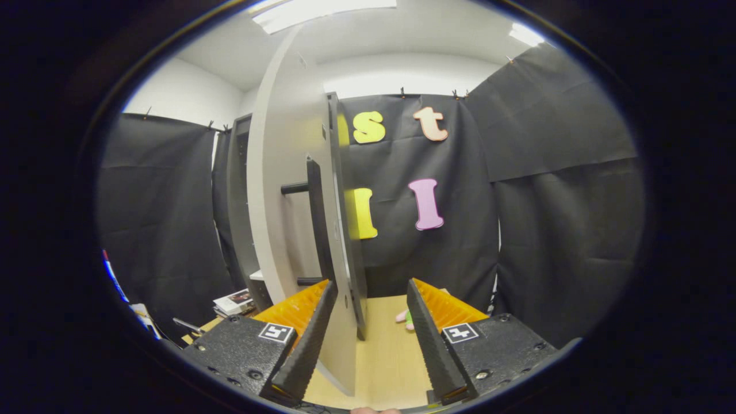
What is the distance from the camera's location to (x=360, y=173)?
92.5 cm

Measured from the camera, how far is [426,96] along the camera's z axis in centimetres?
89.1

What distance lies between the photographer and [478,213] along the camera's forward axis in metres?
0.840

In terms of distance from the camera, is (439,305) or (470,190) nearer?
(439,305)

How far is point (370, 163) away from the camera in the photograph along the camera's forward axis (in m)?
0.923

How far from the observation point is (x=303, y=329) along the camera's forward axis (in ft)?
0.255

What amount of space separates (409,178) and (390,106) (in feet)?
1.704

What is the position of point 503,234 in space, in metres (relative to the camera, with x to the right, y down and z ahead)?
(0.707, 0.140, 0.776)

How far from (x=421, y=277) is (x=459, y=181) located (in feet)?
1.959

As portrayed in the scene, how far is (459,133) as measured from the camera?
2.811 ft

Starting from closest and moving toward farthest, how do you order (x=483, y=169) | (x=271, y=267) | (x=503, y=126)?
1. (x=271, y=267)
2. (x=503, y=126)
3. (x=483, y=169)

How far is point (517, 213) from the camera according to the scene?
2.197ft

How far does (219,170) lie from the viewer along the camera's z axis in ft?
2.802

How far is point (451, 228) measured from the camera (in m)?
0.868

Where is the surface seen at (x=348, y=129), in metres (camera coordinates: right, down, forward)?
(-0.114, -0.518, 0.929)

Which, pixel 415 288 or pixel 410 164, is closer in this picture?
pixel 415 288

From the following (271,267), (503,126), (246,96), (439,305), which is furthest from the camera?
(246,96)

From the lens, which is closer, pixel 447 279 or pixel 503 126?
pixel 503 126

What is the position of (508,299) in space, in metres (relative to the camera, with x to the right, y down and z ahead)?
(0.775, 0.557, 0.697)

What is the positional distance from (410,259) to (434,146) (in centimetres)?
68.2

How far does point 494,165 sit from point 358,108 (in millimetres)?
837

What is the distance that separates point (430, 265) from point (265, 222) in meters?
0.909

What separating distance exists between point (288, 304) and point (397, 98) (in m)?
1.195
